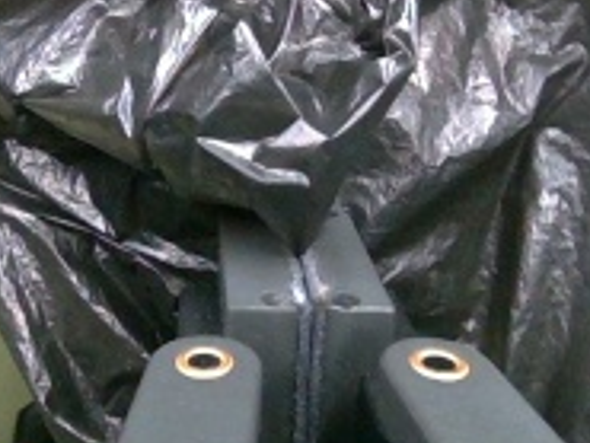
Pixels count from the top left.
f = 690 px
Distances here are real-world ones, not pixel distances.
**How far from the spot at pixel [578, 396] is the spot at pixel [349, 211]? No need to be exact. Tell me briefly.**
Looks like 2 in.

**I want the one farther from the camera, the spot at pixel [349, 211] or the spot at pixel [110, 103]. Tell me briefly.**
It's the spot at pixel [349, 211].

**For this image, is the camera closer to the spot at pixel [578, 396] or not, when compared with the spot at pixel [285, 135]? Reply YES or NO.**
NO

